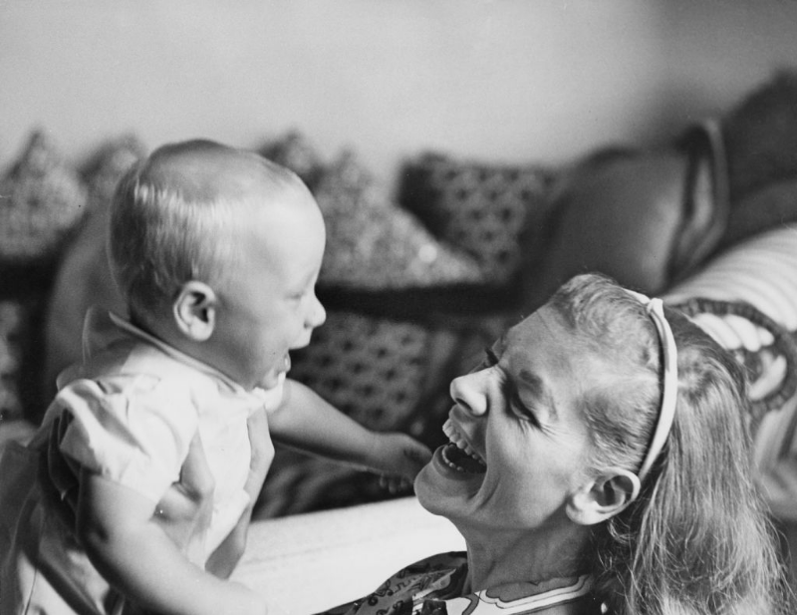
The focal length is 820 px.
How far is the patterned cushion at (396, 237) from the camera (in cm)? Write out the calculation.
Edge pixels: (337, 159), (478, 282)
Actual span ≈ 26.9 cm
Span in the image = √((478 - 337)² + (282 - 159)²) = 187 px
Depth = focal length · actual span / span in the image = 820 · 26.9 / 187 = 118.0 cm
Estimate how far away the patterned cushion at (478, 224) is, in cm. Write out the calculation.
Edge pixels: (401, 169), (529, 229)
Actual span ≈ 20.1 cm
Span in the image = √((529 - 401)² + (229 - 169)²) = 141 px
Depth = focal length · actual span / span in the image = 820 · 20.1 / 141 = 116.9 cm
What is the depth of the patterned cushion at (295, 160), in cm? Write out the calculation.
Edge pixels: (264, 144), (318, 183)
Actual span ≈ 8.8 cm
Span in the image = √((318 - 264)² + (183 - 144)²) = 67 px
Depth = focal length · actual span / span in the image = 820 · 8.8 / 67 = 107.7 cm
